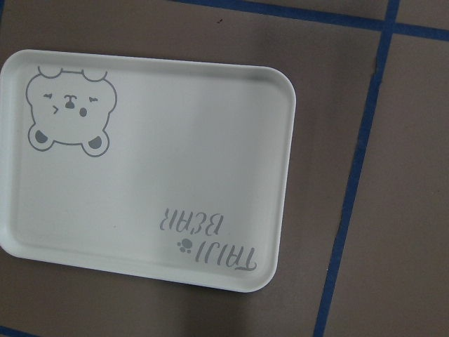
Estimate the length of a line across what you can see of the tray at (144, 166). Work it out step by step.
Actual span ≈ 22.3 cm
Opposite edges: (134, 274), (150, 59)
Apparent span = √((150 − 134)² + (274 − 59)²) = 216 px
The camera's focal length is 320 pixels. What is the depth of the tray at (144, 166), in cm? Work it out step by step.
Depth = focal length × actual span ÷ apparent span = 320 × 22.3 ÷ 216 = 33.0 cm
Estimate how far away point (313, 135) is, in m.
0.32
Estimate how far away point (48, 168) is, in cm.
35.2
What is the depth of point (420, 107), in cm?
30.6
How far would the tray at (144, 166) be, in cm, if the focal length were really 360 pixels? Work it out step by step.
Depth = focal length × actual span ÷ apparent span = 360 × 22.3 ÷ 216 = 37.2 cm
